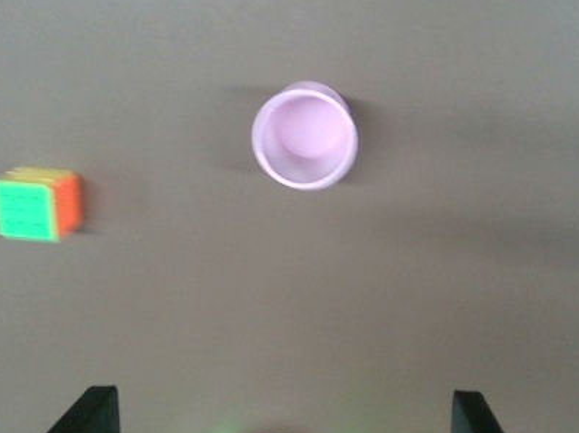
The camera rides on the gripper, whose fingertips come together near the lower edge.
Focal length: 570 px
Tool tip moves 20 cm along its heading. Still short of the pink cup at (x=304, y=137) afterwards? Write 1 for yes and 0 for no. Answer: 1
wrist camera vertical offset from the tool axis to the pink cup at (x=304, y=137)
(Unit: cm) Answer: Looks like 10.3 cm up.
